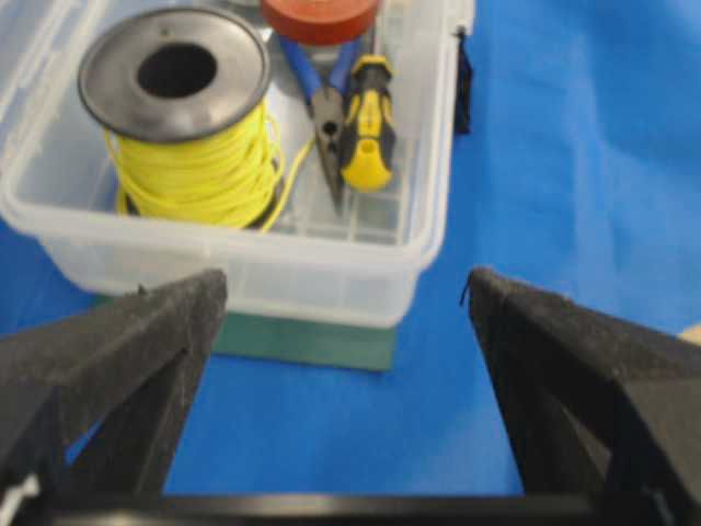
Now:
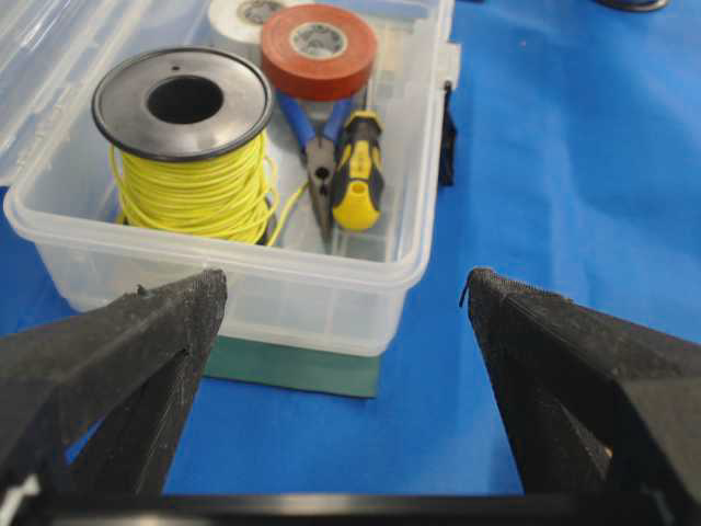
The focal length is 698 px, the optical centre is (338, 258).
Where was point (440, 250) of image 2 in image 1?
[456, 206]
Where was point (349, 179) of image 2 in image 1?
[358, 136]
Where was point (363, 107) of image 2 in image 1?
[371, 49]
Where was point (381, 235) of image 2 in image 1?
[394, 193]
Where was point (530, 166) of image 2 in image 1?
[552, 105]
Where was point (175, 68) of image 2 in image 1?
[165, 34]
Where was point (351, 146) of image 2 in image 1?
[359, 97]
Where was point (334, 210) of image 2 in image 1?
[343, 171]
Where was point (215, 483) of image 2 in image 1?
[233, 466]
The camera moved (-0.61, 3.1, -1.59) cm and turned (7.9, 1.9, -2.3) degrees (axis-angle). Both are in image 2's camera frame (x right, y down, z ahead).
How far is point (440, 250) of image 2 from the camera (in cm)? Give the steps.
Match in image 1: (456, 206)
Lens distortion: small
With the camera's turn undone = (456, 206) rotated by (-7.9, -1.9, 2.3) degrees = (432, 307)
Parallax in y = 307 - 250 = 57 px
Pixels from centre = 307 - 258 = 49 px
Depth = (focal length * move down - pixels from centre * move ahead) / parallax = (698 * 3.1 - 49 * (-1.59)) / 57 = (2163.8 - (-77.91)) / 57 = 2241.71 / 57 = 39.3 cm
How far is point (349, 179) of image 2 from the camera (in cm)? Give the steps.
Match in image 1: (358, 136)
Lens distortion: small
With the camera's turn undone = (358, 136) rotated by (-7.9, -1.9, 2.3) degrees = (338, 234)
Parallax in y = 234 - 179 = 55 px
Pixels from centre = 234 - 258 = -24 px
Depth = (focal length * move down - pixels from centre * move ahead) / parallax = (698 * 3.1 - (-24) * (-1.59)) / 55 = (2163.8 - 38.16) / 55 = 2125.64 / 55 = 38.6 cm
